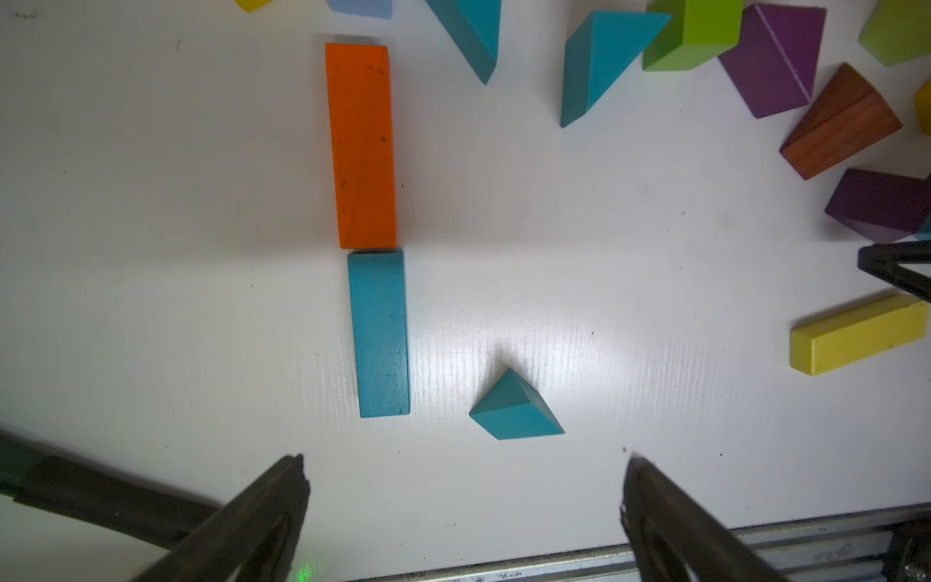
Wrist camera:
the orange bar seen at column 362, row 146 gripper-relative location: Left by 2 inches, up by 3 inches, forward by 4 inches
